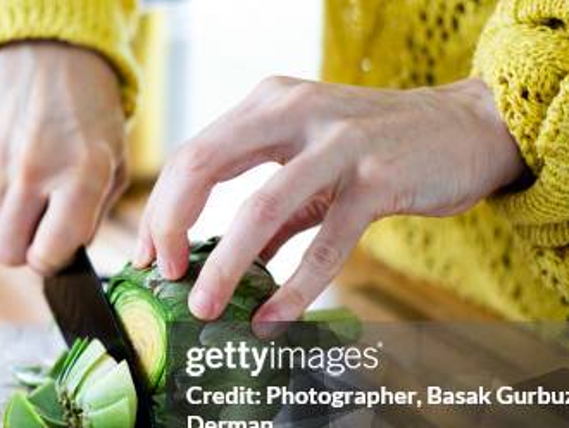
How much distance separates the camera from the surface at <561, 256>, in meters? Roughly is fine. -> I'd estimate 1.03 m.
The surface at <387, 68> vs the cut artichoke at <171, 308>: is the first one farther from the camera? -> yes
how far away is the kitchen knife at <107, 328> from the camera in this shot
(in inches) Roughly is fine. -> The kitchen knife at <107, 328> sits about 40 in away.
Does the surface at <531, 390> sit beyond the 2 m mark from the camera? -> no
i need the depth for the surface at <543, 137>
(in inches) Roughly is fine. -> Depth: 38 in.
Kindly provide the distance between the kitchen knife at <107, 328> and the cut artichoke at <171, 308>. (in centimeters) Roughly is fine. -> Somewhere around 4 cm.
